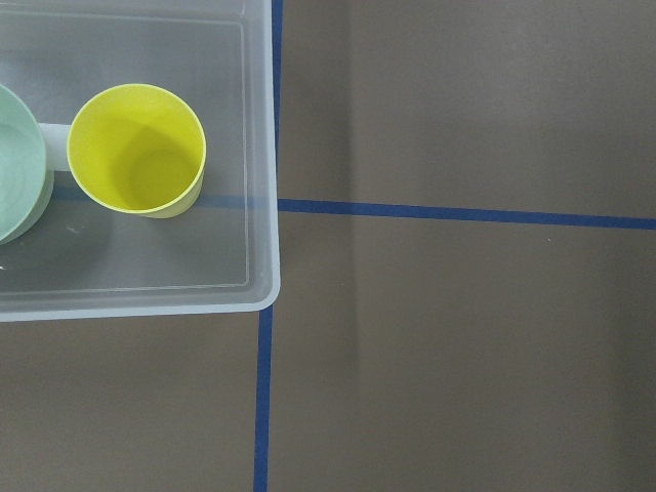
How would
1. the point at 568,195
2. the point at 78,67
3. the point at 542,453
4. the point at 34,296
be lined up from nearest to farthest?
the point at 34,296 → the point at 78,67 → the point at 542,453 → the point at 568,195

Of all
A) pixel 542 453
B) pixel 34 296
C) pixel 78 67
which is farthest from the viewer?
pixel 542 453

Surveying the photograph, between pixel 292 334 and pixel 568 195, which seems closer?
pixel 292 334

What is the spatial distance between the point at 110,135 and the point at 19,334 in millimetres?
153

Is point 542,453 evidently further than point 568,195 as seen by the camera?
No

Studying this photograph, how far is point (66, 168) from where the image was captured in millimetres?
347

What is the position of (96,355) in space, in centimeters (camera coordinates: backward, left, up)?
(-33.8, 16.4, -7.5)

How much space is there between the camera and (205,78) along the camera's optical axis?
371 mm

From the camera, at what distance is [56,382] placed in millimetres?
332

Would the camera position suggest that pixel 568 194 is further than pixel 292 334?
Yes

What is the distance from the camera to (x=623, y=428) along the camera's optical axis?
1.324 feet

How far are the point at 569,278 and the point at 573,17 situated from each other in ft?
0.785

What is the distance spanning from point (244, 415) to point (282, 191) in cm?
17.2

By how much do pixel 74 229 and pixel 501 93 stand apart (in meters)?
0.362

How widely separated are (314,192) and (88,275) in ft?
0.579

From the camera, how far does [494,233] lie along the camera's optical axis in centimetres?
40.1

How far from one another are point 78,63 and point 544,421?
0.463m

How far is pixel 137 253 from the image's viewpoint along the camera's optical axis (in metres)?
0.350

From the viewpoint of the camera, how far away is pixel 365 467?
36.3cm

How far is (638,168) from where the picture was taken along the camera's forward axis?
431 mm

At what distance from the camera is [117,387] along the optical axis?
1.110ft

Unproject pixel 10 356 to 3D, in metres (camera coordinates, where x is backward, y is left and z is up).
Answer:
(-0.328, 0.220, -0.074)

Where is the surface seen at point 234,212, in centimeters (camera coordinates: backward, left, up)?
(-36.5, 7.2, 2.8)
